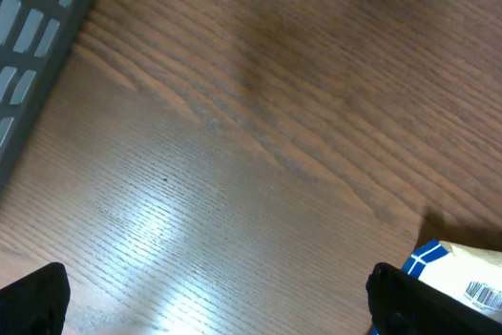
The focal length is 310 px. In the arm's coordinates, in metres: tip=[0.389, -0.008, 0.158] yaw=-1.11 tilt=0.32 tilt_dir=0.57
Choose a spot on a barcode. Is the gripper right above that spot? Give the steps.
Barcode: at (483, 295)
Where the gripper would land: (221, 185)
Gap right in the picture ≈ 0.214 m
Gap up in the picture ≈ -0.084 m
Picture right, in the arm's axes = (cos(yaw), sin(yaw)) = (cos(-1.11), sin(-1.11)) = (0.445, -0.896)
Picture up, in the arm's axes = (-sin(yaw), cos(yaw)) = (0.896, 0.445)
Move = gap right × picture right + gap up × picture up = 0.214 × (0.445, -0.896) + (-0.084) × (0.896, 0.445) = (0.020, -0.229) m
Target = tip + move = (0.389, -0.008) + (0.020, -0.229) = (0.409, -0.237) m
Distance to move = √(0.020² + (-0.229)²) = 0.230 m
Lined up (within 0.02 m)? 0.230 ≥ 0.02, so no
